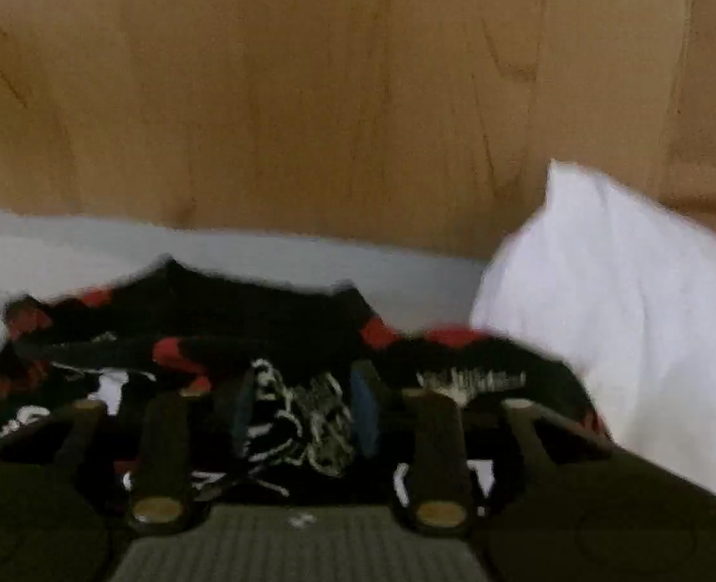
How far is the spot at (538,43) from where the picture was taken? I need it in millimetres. 213 millimetres.
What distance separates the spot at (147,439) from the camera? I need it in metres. 0.072 metres.
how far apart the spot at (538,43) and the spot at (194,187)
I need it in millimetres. 254 millimetres.
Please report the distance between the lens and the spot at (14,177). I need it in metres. 0.359 metres.
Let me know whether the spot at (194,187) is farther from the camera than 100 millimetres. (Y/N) Y.
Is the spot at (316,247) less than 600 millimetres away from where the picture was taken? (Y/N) Y.
